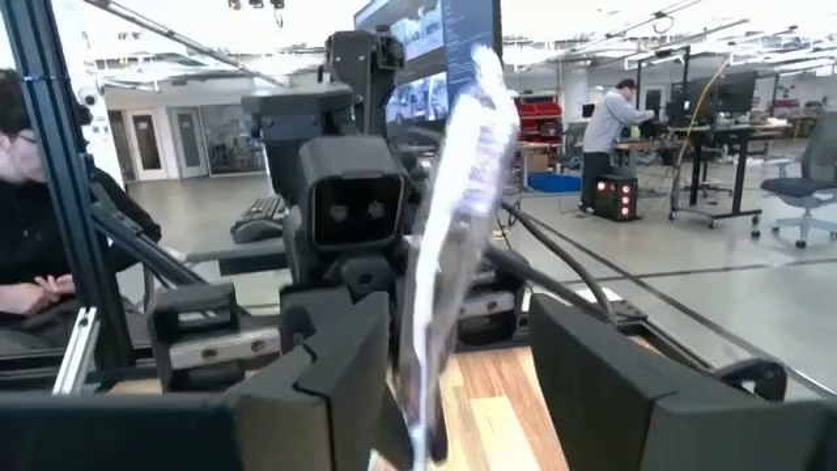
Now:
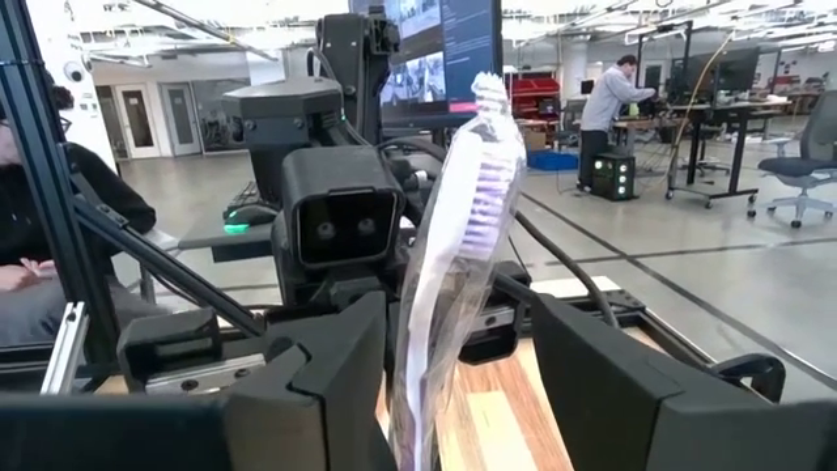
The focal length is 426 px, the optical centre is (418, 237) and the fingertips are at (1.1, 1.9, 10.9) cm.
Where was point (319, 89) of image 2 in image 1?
[332, 90]
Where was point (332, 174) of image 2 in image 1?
[345, 160]
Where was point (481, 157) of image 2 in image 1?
[480, 121]
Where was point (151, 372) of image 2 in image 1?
[172, 341]
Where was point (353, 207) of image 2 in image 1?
[364, 191]
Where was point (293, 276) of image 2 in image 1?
[306, 256]
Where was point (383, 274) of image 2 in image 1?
[391, 257]
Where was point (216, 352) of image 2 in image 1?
[233, 325]
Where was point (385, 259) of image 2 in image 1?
[392, 244]
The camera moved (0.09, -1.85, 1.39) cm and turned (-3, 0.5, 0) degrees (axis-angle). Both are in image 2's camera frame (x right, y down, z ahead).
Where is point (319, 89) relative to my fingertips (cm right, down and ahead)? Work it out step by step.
Match in image 1: (332, 90)
Lens distortion: small
Corrected for the turn = (332, 90) rotated by (3, -0.5, 0) degrees = (326, 64)
Parallax in y = 64 - 89 = -25 px
Pixels from centre = 64 - 237 = -173 px
Depth = (focal length * move down - pixels from centre * move ahead) / parallax = (426 * (-1.85) - (-173) * 1.39) / (-25) = (-788.1 - (-240.47)) / (-25) = -547.63 / (-25) = 21.9 cm
Right of the camera = (x - centre x) * depth / focal length = (319 - 418) * 21.9 / 426 = -5.1 cm
Down from the camera = (y - centre y) * depth / focal length = (89 - 237) * 21.9 / 426 = -7.6 cm
From the fingertips = (right, down, depth) - fingertips = (-5.1, -7.6, 21.9) - (1.1, 1.9, 10.9) = (-6.2, -9.5, 11.0) cm
Is that point where the fingertips would close? no
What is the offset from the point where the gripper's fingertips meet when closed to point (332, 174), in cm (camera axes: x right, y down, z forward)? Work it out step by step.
Match in image 1: (345, 160)
Lens distortion: small
Corrected for the turn = (345, 160) rotated by (3, -0.5, 0) degrees = (340, 137)
Parallax in y = 137 - 174 = -37 px
Pixels from centre = 137 - 237 = -100 px
Depth = (focal length * move down - pixels from centre * move ahead) / parallax = (426 * (-1.85) - (-100) * 1.39) / (-37) = (-788.1 - (-139)) / (-37) = -649.1 / (-37) = 17.5 cm
Right of the camera = (x - centre x) * depth / focal length = (332 - 418) * 17.5 / 426 = -3.5 cm
Down from the camera = (y - centre y) * depth / focal length = (174 - 237) * 17.5 / 426 = -2.6 cm
From the fingertips = (right, down, depth) - fingertips = (-3.5, -2.6, 17.5) - (1.1, 1.9, 10.9) = (-4.6, -4.5, 6.6) cm
Is that point where the fingertips would close? no
